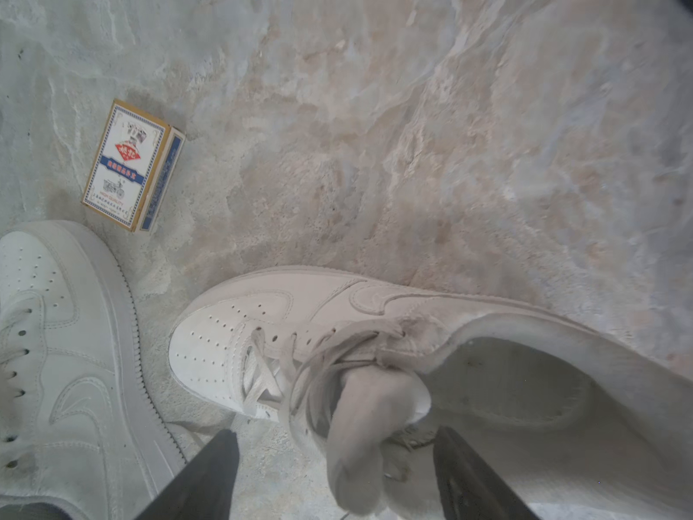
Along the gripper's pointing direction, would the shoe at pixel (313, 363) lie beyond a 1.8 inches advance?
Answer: no
